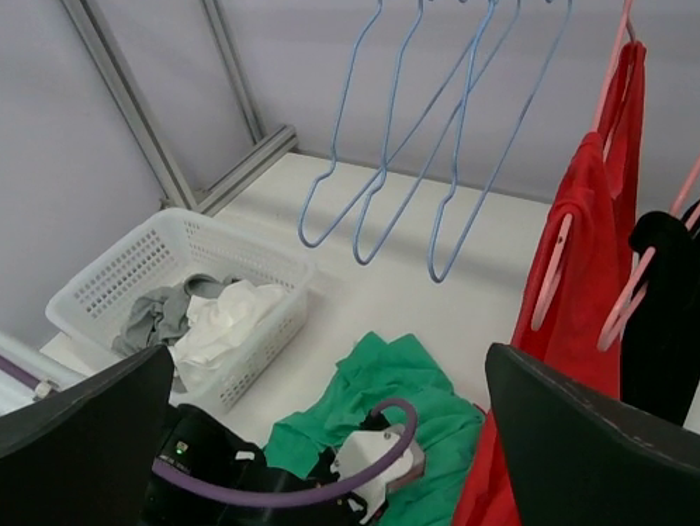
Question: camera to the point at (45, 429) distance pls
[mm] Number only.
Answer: 85

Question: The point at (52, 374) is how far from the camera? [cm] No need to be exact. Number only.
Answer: 36

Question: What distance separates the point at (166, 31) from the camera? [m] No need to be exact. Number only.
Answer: 0.99

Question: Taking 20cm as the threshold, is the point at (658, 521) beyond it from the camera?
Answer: No

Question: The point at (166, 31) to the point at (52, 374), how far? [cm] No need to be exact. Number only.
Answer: 81

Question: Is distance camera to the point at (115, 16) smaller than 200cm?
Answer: Yes

